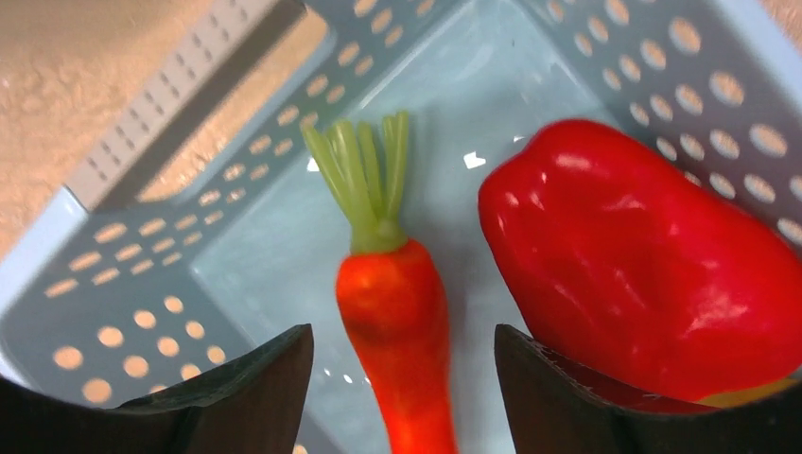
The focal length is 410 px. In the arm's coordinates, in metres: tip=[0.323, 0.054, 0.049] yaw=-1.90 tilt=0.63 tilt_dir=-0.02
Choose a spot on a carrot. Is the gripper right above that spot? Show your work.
Carrot: at (388, 288)
Spot straight below the gripper: (401, 333)
Error right in the image: about -0.003 m
Error up in the image: about 0.018 m
Image right, in the arm's axes = (cos(yaw), sin(yaw)) = (cos(-1.90), sin(-1.90)) = (-0.323, -0.946)
Image up, in the arm's axes = (-sin(yaw), cos(yaw)) = (0.946, -0.323)
Move = error right * image right + error up * image up = -0.003 * (-0.323, -0.946) + 0.018 * (0.946, -0.323) = (0.018, -0.003) m
Goal = tip + move = (0.323, 0.054) + (0.018, -0.003) = (0.341, 0.051) m
Distance to move = sqrt(0.018^2 + (-0.003)^2) = 0.018 m
Lined up (within 0.02 m)? 0.018 < 0.02, so yes
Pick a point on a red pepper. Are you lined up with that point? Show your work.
Red pepper: at (653, 279)
Spot straight below the gripper: (401, 333)
Error right in the image: about 0.072 m
Error up in the image: about 0.030 m
Image right, in the arm's axes = (cos(yaw), sin(yaw)) = (cos(-1.90), sin(-1.90)) = (-0.323, -0.946)
Image up, in the arm's axes = (-sin(yaw), cos(yaw)) = (0.946, -0.323)
Move = error right * image right + error up * image up = 0.072 * (-0.323, -0.946) + 0.030 * (0.946, -0.323) = (0.005, -0.078) m
Goal = tip + move = (0.323, 0.054) + (0.005, -0.078) = (0.328, -0.024) m
Distance to move = sqrt(0.005^2 + (-0.078)^2) = 0.078 m
Lined up (within 0.02 m)? 0.078 >= 0.02, so no
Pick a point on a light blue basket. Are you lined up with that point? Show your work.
Light blue basket: at (165, 283)
Spot straight below the gripper: (401, 333)
Error right in the image: about -0.114 m
Error up in the image: about 0.006 m
Image right, in the arm's axes = (cos(yaw), sin(yaw)) = (cos(-1.90), sin(-1.90)) = (-0.323, -0.946)
Image up, in the arm's axes = (-sin(yaw), cos(yaw)) = (0.946, -0.323)
Move = error right * image right + error up * image up = -0.114 * (-0.323, -0.946) + 0.006 * (0.946, -0.323) = (0.042, 0.106) m
Goal = tip + move = (0.323, 0.054) + (0.042, 0.106) = (0.365, 0.160) m
Distance to move = sqrt(0.042^2 + 0.106^2) = 0.114 m
Lined up (within 0.02 m)? 0.114 >= 0.02, so no
